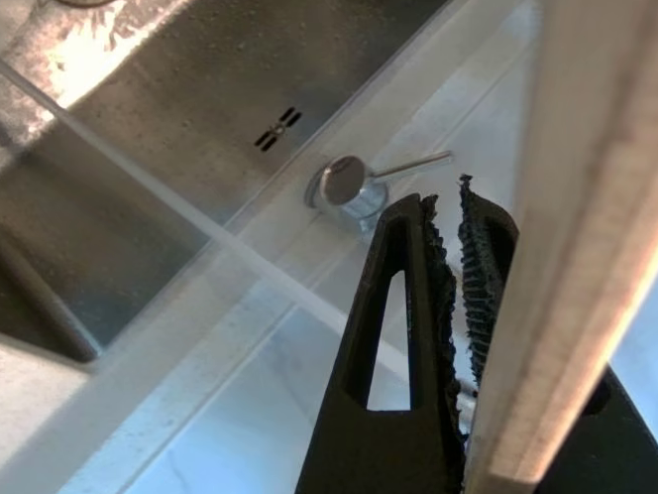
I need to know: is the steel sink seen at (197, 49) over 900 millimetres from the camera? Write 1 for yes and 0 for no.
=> 0
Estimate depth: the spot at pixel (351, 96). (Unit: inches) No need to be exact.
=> 23 inches
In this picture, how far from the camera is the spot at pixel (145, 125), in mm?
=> 595 millimetres
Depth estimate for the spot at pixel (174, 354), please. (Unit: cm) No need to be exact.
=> 59 centimetres
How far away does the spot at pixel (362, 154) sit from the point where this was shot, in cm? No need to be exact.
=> 60 centimetres
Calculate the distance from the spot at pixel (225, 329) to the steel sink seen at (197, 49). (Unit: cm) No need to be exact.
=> 26 centimetres
